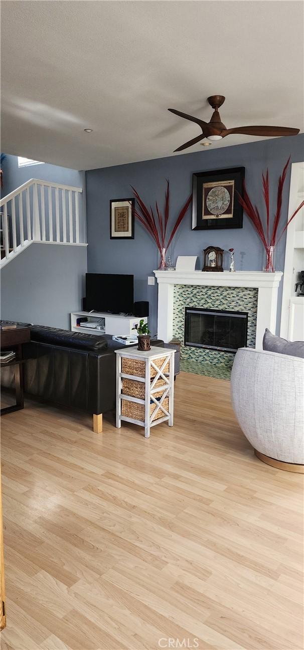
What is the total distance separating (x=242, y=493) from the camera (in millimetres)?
2512

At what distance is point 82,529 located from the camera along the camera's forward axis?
217 cm

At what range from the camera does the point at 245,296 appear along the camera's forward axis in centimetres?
512

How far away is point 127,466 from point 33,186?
14.5ft

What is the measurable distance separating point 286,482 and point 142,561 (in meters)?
1.13

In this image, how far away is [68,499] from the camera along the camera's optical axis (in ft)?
7.97

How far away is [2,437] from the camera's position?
3223mm

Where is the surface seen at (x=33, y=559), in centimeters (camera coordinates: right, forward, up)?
(-54, 195, -106)

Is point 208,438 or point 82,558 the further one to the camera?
point 208,438

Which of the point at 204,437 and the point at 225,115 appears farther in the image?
the point at 225,115

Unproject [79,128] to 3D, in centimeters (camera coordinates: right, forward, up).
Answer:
(-73, 432, 199)

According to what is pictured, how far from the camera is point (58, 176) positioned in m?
6.96

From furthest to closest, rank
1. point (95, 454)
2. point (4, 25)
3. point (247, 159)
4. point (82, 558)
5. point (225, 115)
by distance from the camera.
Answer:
point (247, 159) → point (225, 115) → point (95, 454) → point (4, 25) → point (82, 558)

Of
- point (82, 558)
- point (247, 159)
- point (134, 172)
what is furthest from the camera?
point (134, 172)

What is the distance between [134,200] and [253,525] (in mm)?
4819

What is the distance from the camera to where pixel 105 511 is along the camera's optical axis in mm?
2312

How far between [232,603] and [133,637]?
420 millimetres

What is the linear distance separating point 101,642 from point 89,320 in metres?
5.35

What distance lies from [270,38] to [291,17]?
0.71 feet

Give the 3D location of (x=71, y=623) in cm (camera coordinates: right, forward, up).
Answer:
(-30, 160, -111)

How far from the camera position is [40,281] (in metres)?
6.09

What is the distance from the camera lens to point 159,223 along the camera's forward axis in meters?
5.78

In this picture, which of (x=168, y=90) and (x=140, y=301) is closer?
(x=168, y=90)
